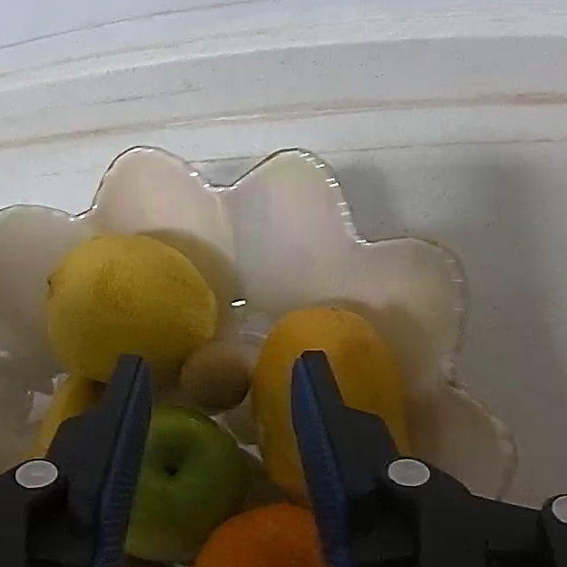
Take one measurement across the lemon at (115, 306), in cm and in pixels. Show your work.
Physical size ~ 5.9 cm
Endpoints: (46, 305), (216, 309)
Apparent size = sqrt((216 - 46)**2 + (309 - 305)**2) = 170 px
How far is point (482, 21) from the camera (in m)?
0.234
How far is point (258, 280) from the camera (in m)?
0.208
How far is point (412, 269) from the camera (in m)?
0.160
